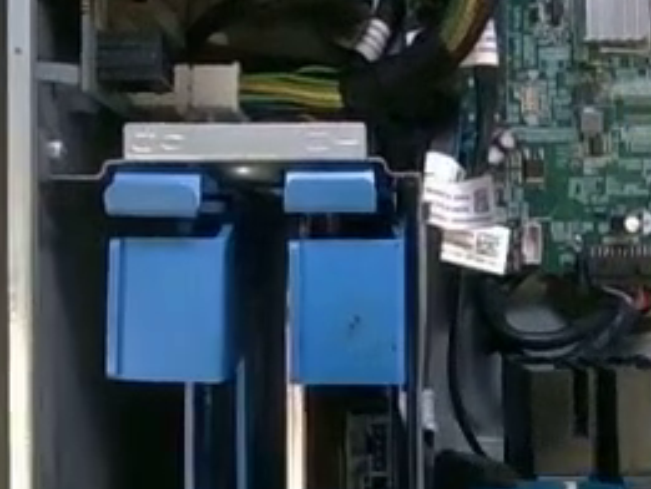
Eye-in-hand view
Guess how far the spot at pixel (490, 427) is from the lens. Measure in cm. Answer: It's roughly 31.7 cm from the lens.
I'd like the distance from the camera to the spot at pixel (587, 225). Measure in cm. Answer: The spot at pixel (587, 225) sits about 31.7 cm away.
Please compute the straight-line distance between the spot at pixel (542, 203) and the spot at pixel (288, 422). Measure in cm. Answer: Approximately 15.5 cm.
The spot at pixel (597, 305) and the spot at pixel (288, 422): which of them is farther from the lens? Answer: Probably the spot at pixel (597, 305).
